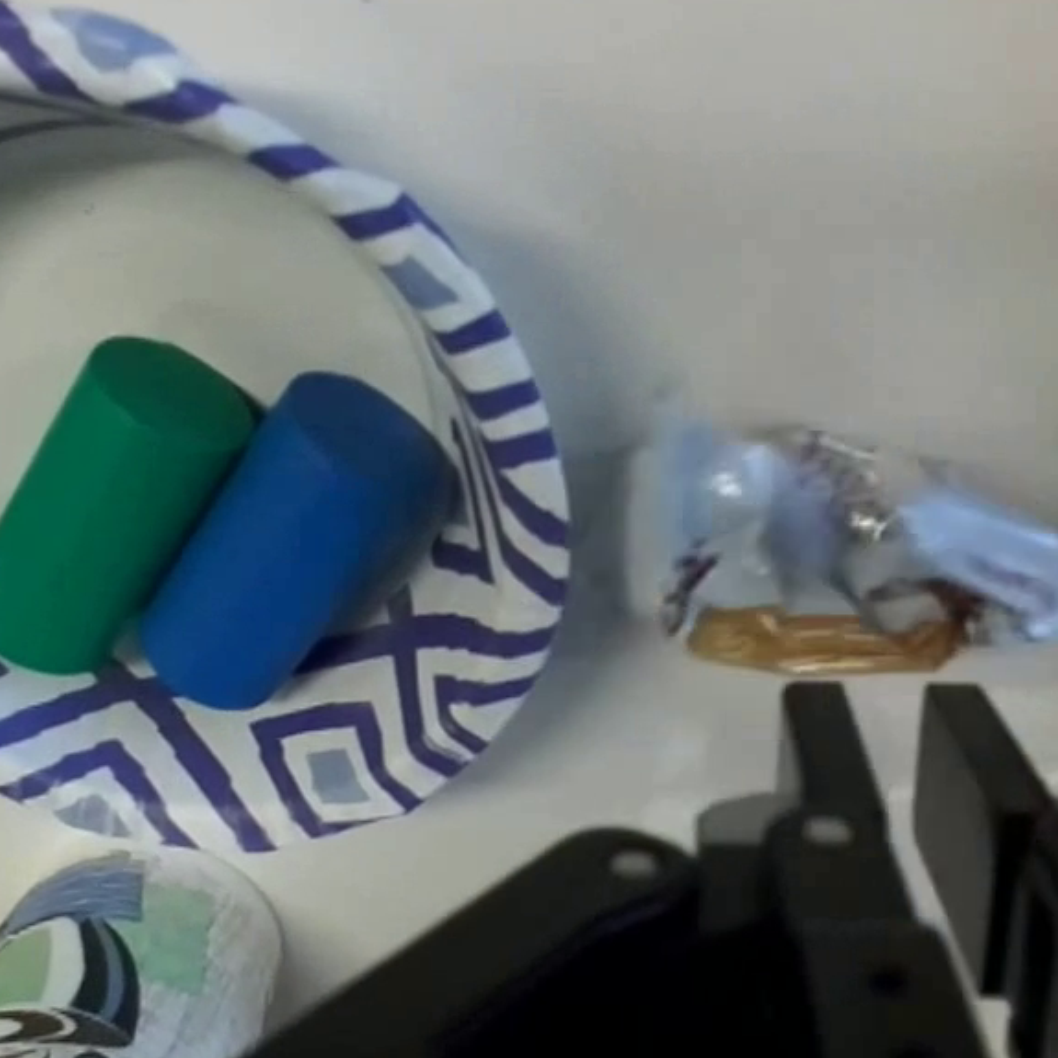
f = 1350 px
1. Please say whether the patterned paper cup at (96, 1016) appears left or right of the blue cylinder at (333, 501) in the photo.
Left
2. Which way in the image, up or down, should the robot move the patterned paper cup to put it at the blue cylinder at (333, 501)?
Up
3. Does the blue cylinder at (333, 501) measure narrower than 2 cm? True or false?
False
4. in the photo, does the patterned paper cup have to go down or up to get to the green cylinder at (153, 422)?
Up
